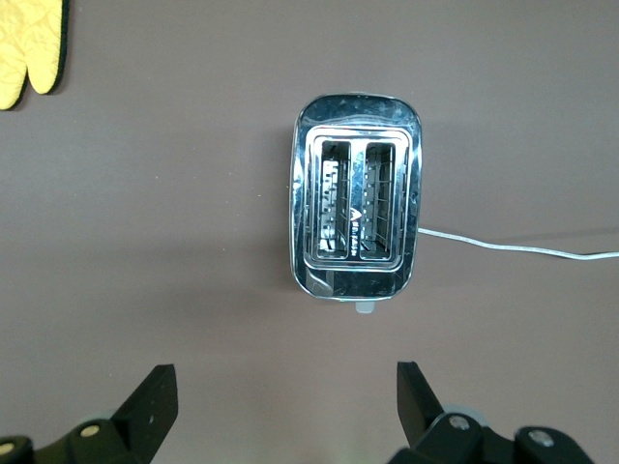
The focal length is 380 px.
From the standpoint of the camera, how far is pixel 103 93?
60.4 cm

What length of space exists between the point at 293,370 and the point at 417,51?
577mm

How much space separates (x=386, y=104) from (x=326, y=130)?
0.076 meters

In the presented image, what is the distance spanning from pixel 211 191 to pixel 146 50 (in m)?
0.247

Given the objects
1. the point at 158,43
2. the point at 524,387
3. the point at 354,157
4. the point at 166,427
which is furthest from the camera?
the point at 524,387

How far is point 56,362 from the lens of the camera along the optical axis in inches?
26.12

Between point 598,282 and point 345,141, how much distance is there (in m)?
0.534

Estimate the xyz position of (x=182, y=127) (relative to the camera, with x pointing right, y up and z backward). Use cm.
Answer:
(-21.2, 17.5, -61.1)

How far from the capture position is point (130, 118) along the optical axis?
609mm

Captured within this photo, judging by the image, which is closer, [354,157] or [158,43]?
[354,157]

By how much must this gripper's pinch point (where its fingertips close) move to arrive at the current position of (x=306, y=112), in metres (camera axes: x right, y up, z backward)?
(0.004, 0.200, -0.271)

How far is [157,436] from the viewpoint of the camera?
128 millimetres

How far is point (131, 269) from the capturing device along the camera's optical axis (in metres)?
0.639

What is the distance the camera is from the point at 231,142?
2.016 ft

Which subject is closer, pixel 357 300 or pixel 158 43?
pixel 357 300

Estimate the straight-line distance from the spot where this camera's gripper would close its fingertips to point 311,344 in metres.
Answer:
0.513

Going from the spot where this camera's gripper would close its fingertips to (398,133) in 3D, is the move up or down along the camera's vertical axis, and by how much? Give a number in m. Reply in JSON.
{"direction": "up", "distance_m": 0.177}

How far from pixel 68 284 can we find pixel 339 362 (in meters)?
0.493

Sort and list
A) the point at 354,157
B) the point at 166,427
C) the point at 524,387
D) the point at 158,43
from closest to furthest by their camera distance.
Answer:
the point at 166,427
the point at 354,157
the point at 158,43
the point at 524,387

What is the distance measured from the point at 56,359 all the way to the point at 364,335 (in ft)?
1.804

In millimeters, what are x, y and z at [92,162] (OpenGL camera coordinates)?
(-364, 117, -616)

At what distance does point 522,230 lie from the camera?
0.631 metres

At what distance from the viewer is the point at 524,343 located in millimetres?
656

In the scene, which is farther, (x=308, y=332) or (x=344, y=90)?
(x=308, y=332)

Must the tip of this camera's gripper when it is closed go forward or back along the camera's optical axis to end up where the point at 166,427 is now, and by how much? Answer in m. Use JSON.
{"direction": "back", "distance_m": 0.026}

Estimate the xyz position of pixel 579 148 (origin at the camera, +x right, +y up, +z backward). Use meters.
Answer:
(0.444, 0.141, -0.614)

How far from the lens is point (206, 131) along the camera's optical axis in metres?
0.612
